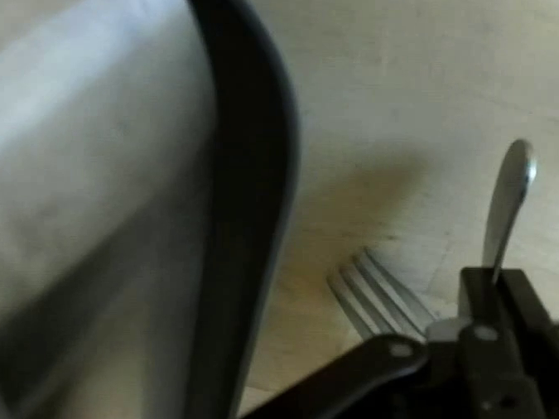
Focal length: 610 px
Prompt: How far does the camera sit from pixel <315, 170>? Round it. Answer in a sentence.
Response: Measured from the camera, pixel <315, 170> is 17 centimeters away.

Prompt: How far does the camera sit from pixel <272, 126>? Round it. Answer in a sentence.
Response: Measured from the camera, pixel <272, 126> is 12 centimeters away.

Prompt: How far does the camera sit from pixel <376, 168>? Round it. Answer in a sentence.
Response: Measured from the camera, pixel <376, 168> is 17 centimeters away.

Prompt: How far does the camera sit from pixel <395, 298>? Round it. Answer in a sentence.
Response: Measured from the camera, pixel <395, 298> is 19 centimeters away.

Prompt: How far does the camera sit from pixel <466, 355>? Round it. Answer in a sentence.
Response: Measured from the camera, pixel <466, 355> is 11 centimeters away.

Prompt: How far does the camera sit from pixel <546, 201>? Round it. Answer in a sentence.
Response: Measured from the camera, pixel <546, 201> is 16 centimeters away.

